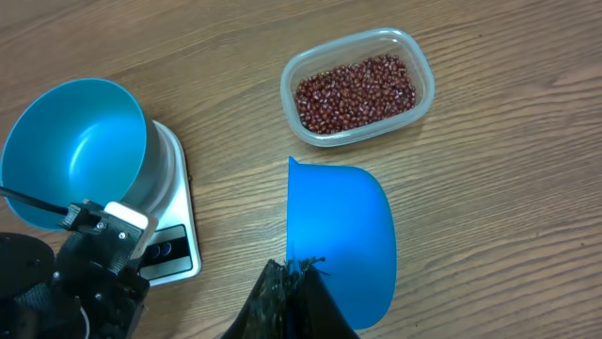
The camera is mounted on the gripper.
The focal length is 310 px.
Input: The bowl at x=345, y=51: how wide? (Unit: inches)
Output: 6.3 in.
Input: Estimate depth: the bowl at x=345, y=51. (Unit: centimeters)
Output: 35.6 cm.
